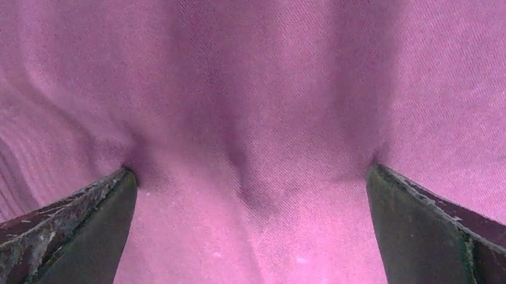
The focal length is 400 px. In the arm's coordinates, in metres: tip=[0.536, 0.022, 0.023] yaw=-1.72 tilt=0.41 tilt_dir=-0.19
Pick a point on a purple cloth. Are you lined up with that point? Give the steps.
Purple cloth: at (236, 42)
Going straight down, the gripper lands at: (250, 171)
Error right in the image ≈ -0.003 m
Error up in the image ≈ 0.050 m
Image right, in the arm's axes = (cos(yaw), sin(yaw)) = (cos(-1.72), sin(-1.72)) = (-0.149, -0.989)
Image up, in the arm's axes = (-sin(yaw), cos(yaw)) = (0.989, -0.149)
Move = error right × image right + error up × image up = -0.003 × (-0.149, -0.989) + 0.050 × (0.989, -0.149) = (0.050, -0.004) m
Target = tip + move = (0.536, 0.022) + (0.050, -0.004) = (0.586, 0.018) m
Length of the move = √(0.050² + (-0.004)²) = 0.050 m
Lined up (within 0.02 m)? 0.050 ≥ 0.02, so no
